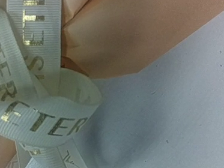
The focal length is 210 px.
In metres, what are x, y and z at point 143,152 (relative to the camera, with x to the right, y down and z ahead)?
(0.027, 0.057, 0.165)

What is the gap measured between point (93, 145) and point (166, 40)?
0.309ft

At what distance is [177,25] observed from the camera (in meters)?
0.12

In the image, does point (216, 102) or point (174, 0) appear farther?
point (216, 102)

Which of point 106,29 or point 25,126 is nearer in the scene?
point 25,126

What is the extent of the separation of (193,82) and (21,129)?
0.499ft

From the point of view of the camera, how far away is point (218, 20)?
184mm

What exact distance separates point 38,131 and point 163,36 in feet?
0.30

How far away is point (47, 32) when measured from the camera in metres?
0.09

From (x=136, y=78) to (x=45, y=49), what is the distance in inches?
3.60

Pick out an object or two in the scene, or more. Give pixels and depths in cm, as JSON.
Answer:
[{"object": "knot", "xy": [27, 109], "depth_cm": 6.6}]

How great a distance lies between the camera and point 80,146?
152mm

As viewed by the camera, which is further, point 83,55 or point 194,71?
point 194,71

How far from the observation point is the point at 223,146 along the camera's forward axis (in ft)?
0.61

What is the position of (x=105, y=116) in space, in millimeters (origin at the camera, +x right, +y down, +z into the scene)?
(-5, 24, 157)

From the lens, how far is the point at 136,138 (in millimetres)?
163

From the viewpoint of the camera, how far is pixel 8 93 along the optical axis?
7.3cm

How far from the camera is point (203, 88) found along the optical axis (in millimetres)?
179
